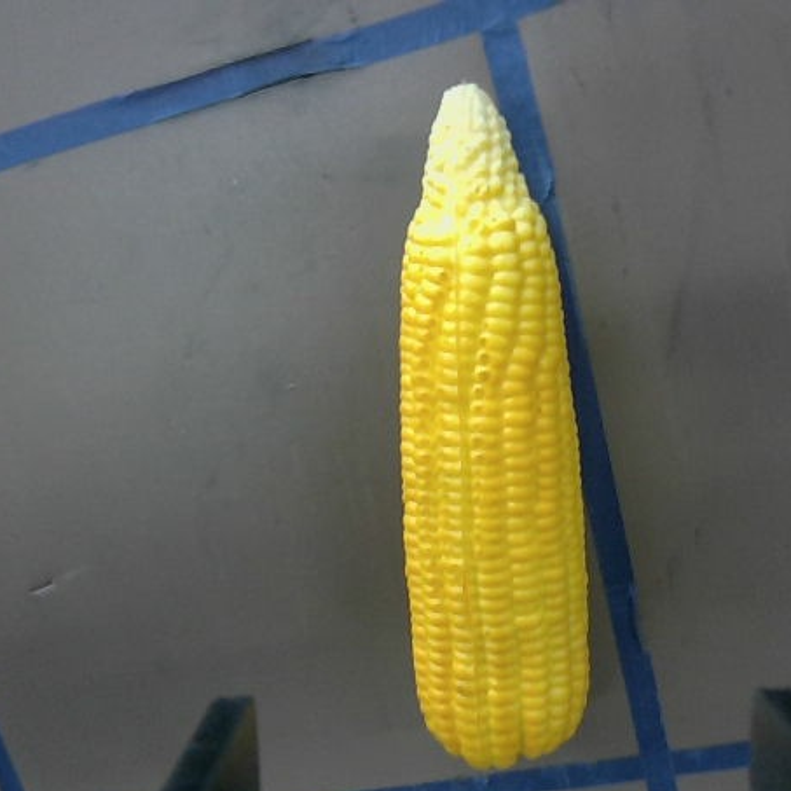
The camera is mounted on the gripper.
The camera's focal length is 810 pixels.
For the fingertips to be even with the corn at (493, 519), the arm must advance 5 centimeters.
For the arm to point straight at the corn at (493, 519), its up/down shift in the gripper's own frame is 3 centimeters up.
